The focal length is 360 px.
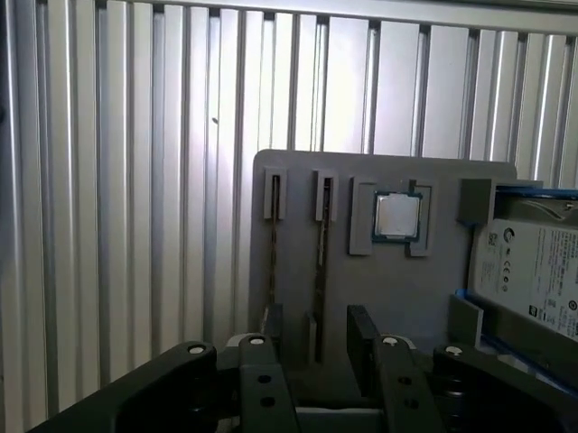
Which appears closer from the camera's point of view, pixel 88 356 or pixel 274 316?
pixel 274 316

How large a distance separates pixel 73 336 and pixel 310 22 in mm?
300

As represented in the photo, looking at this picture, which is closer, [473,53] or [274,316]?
[274,316]

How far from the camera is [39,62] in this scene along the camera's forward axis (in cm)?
25.3

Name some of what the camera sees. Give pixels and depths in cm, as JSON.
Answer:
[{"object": "silver hard drive", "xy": [533, 271], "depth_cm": 21.5}, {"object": "grey holder", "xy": [424, 289], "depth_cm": 28.2}, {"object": "square processor chip", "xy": [397, 217], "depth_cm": 26.3}]

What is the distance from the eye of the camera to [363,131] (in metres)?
0.274

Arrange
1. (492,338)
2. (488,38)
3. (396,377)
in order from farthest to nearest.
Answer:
(488,38) → (492,338) → (396,377)

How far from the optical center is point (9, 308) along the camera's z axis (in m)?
0.268

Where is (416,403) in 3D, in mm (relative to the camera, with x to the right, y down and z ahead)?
(29, 42, 80)

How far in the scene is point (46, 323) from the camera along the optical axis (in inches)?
10.70

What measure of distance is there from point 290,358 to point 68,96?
0.256m

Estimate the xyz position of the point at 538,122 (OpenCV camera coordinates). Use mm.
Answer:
(200, -79, 284)

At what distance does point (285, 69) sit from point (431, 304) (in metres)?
0.215

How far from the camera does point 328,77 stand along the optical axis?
0.268 metres

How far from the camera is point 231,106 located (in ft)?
0.870

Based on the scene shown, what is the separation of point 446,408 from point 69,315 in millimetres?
273

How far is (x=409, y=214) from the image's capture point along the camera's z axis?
0.264m

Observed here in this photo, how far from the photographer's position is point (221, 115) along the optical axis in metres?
0.265
